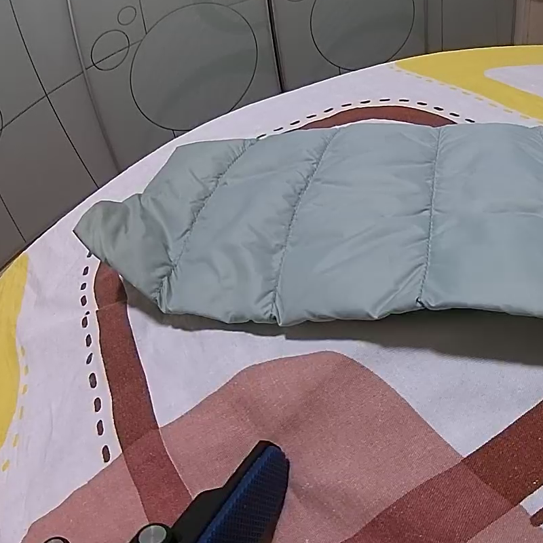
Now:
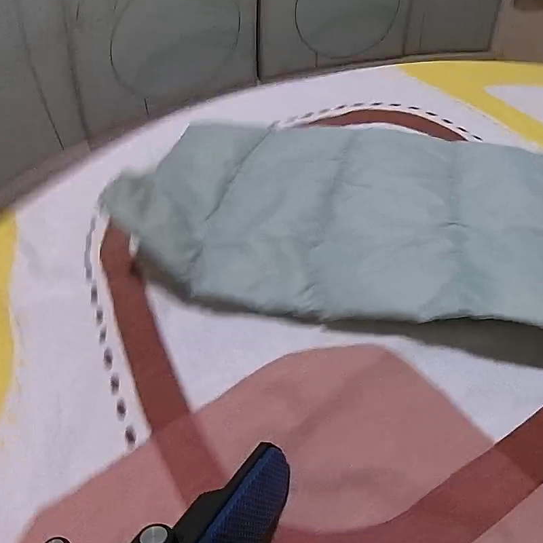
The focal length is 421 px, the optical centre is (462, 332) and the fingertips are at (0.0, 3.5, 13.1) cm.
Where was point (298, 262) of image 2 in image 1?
[257, 268]
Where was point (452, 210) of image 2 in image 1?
[427, 196]
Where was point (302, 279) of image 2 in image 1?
[261, 285]
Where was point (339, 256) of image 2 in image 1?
[300, 257]
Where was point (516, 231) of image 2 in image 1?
[499, 210]
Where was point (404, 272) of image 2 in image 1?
[365, 267]
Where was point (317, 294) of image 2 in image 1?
[274, 300]
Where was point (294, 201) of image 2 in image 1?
[260, 206]
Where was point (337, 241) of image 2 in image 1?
[300, 243]
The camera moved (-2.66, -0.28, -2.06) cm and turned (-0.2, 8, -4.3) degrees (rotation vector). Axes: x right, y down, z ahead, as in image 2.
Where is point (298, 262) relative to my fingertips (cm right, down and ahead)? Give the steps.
In image 1: (257, 268)
Lens distortion: too large to triangulate
Depth by eye ≈ 14.1 cm
Right of the camera ≈ -5.9 cm
Down from the camera ≈ -2.5 cm
Offset = (right, down, depth) - fingertips = (-5.9, -2.5, 14.1) - (0.0, 3.5, 13.1) = (-5.9, -6.0, 1.0) cm
If I closed now, would that point be between the fingertips? no
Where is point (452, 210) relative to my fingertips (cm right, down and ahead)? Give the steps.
In image 1: (427, 196)
Lens distortion: small
Without the rotation = (427, 196) rotated by (0.2, -8, 4.3) degrees = (377, 187)
Parallax in x = 377 - 452 = -75 px
Pixels from centre = 377 - 462 = -85 px
Depth = (focal length · move right - pixels from centre · move ahead) / parallax = (421 · (-2.66) - (-85) · (-2.06)) / (-75) = (-1119.86 - 175.1) / (-75) = -1294.96 / (-75) = 17.3 cm
Right of the camera ≈ -0.4 cm
Down from the camera ≈ -5.2 cm
Offset = (right, down, depth) - fingertips = (-0.4, -5.2, 17.3) - (0.0, 3.5, 13.1) = (-0.4, -8.7, 4.2) cm
If I closed now, would that point be between the fingertips? no
